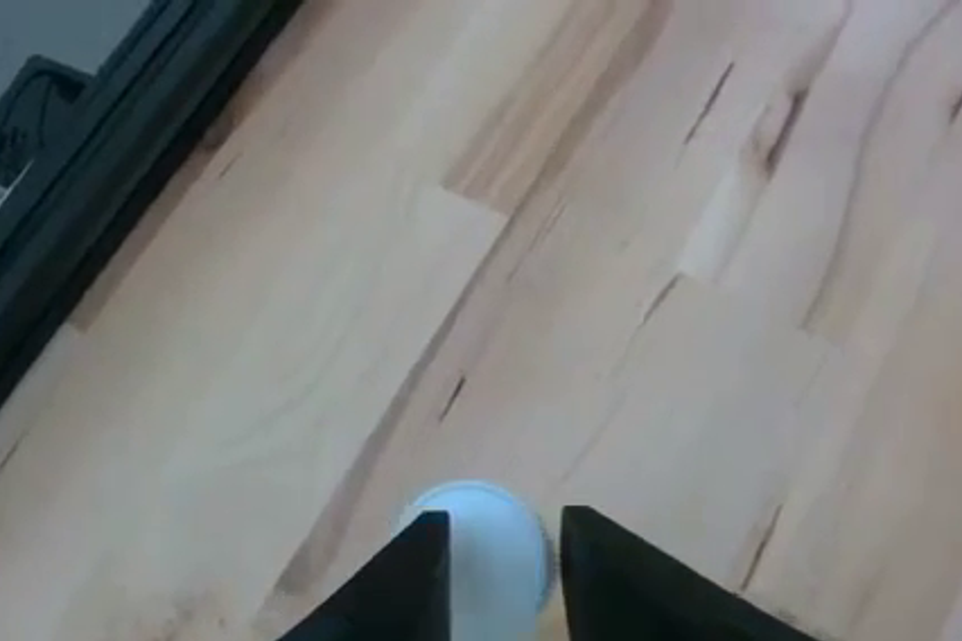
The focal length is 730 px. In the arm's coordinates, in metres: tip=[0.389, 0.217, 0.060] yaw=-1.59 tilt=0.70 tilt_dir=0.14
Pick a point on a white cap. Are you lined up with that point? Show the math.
White cap: pixel (482, 572)
Where the gripper would land if lowered vertically: (501, 540)
Offset right in the picture ≈ -0.003 m
Offset up in the picture ≈ -0.005 m
Picture right, in the arm's axes = (cos(yaw), sin(yaw)) = (cos(-1.59), sin(-1.59)) = (-0.019, -1.000)
Picture up, in the arm's axes = (-sin(yaw), cos(yaw)) = (1.000, -0.019)
Move = offset right × picture right + offset up × picture up = -0.003 × (-0.019, -1.000) + (-0.005) × (1.000, -0.019) = (-0.005, 0.003) m
New position = tip + move = (0.389, 0.217) + (-0.005, 0.003) = (0.384, 0.220) m
Distance to move = √((-0.005)² + 0.003²) = 0.006 m
Lined up (within 0.02 m)? 0.006 < 0.02, so yes
